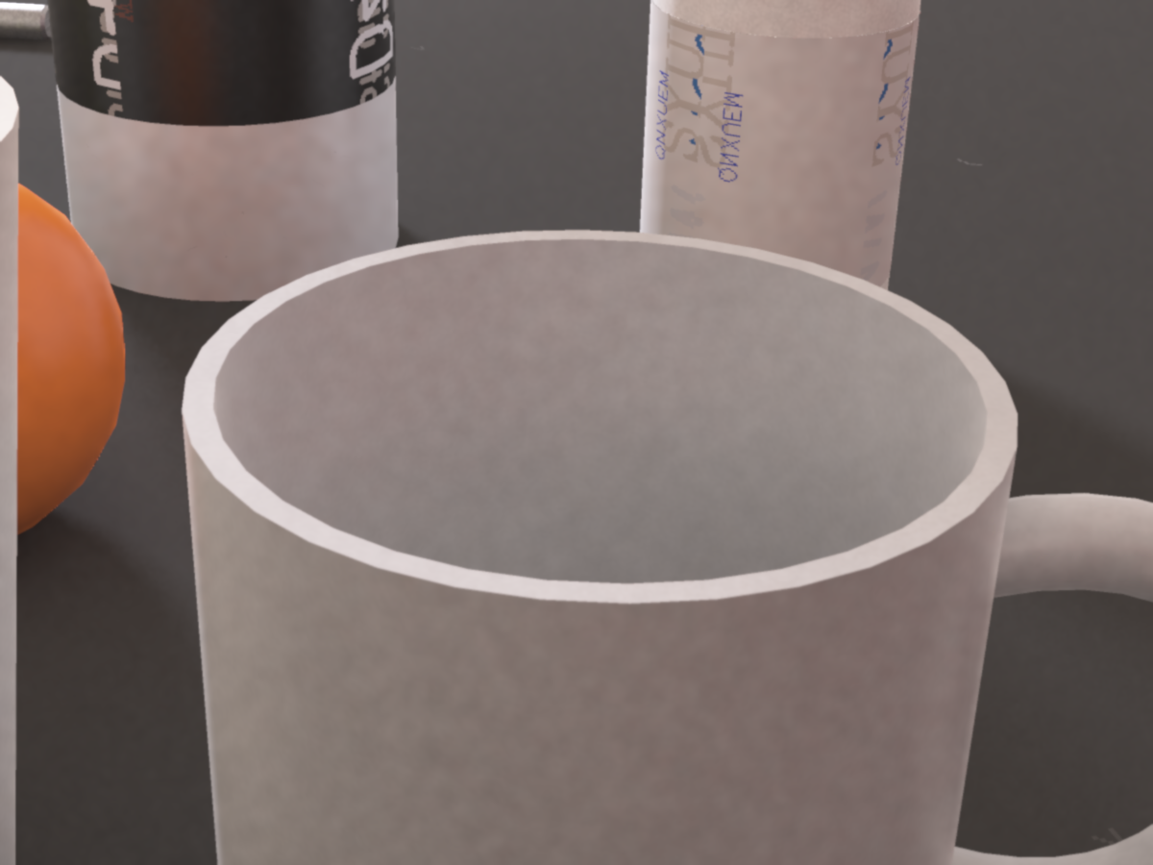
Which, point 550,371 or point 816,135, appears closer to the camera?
point 550,371

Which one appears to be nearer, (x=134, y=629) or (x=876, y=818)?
(x=876, y=818)

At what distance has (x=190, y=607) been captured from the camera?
0.298 metres

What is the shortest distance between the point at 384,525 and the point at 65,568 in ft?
0.321

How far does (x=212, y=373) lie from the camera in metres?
0.189

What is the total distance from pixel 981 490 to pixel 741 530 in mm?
68

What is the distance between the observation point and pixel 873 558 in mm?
160

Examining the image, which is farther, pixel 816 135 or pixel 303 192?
pixel 303 192

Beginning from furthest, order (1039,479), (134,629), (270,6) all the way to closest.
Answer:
(270,6)
(1039,479)
(134,629)

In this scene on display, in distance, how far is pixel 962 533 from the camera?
167mm

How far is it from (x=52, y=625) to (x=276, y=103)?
141 millimetres

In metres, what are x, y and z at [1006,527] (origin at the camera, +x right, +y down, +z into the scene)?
(0.044, 0.010, 0.189)

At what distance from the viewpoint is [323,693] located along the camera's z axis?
16.7 cm

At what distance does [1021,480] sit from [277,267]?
0.168 m

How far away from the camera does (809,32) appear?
13.73 inches

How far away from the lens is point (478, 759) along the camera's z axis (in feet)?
0.531

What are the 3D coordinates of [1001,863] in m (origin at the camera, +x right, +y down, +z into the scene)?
(0.049, 0.049, 0.212)

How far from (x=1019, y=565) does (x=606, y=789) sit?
5.3 cm

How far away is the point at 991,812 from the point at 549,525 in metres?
0.075

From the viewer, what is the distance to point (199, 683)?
280 mm

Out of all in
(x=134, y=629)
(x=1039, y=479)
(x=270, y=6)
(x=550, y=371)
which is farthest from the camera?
(x=270, y=6)

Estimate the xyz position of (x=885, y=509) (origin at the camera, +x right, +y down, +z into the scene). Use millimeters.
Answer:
(36, 9, 218)

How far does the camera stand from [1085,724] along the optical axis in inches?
10.91
